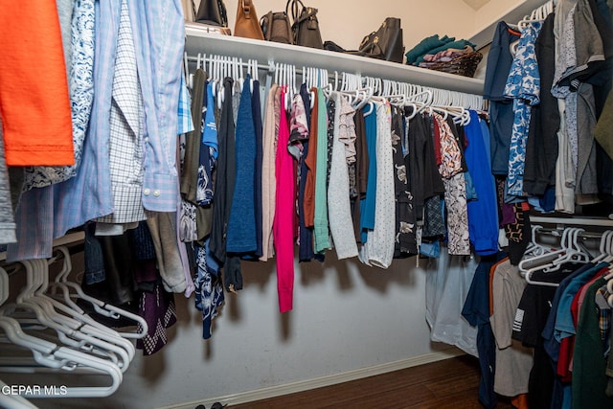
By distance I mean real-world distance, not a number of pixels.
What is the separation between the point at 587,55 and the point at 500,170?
50 centimetres

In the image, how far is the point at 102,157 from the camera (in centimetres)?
49

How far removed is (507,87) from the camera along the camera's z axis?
1192mm

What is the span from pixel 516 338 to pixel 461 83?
1.32m

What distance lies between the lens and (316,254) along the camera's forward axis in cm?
112

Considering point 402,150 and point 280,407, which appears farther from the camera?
point 280,407

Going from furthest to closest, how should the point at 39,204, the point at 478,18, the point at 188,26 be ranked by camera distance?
the point at 478,18
the point at 188,26
the point at 39,204

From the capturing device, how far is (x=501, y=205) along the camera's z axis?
53.5 inches

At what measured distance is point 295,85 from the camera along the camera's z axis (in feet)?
4.47

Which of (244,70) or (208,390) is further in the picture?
(208,390)

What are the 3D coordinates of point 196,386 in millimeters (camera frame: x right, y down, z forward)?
(-597, 991, 1457)

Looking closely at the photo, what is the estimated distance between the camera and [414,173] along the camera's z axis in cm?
121

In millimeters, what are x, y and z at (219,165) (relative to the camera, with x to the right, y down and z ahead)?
(-312, -141, 961)

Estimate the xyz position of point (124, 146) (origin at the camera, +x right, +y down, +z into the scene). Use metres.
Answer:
(-0.36, -0.12, 0.53)

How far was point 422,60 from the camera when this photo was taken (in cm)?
151

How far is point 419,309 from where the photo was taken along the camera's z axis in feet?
6.22

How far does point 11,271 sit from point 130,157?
0.55 metres

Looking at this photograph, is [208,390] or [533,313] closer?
[533,313]

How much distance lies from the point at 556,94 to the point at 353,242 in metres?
1.02

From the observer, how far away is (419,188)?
120 cm

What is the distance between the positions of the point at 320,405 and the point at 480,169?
1.54 meters

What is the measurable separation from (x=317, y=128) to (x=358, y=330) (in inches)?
53.3

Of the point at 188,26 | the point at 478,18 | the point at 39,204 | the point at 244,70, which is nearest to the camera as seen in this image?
the point at 39,204
